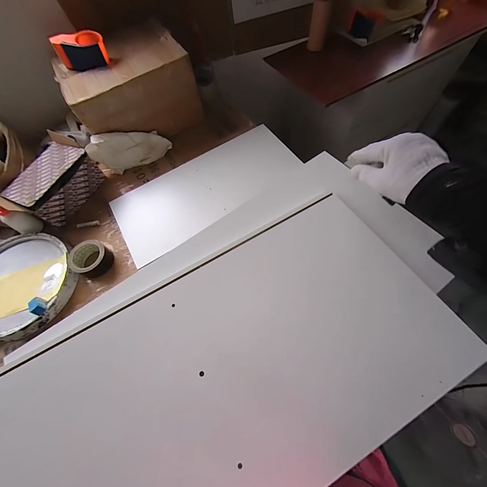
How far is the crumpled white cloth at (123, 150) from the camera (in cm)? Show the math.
Edge pixels: (85, 150), (172, 148)
Actual size ≈ 30.4 cm
Size in pixels = √((172 − 85)² + (150 − 148)²) = 87 px
Focal length ≈ 230 px
Depth = focal length × actual size ÷ size in pixels = 230 × 30.4 ÷ 87 = 80.4 cm
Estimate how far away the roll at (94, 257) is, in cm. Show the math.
Edge pixels: (68, 259), (114, 259)
Actual size ≈ 13.3 cm
Size in pixels = 114 − 68 = 46 px
Depth = focal length × actual size ÷ size in pixels = 230 × 13.3 ÷ 46 = 66.5 cm
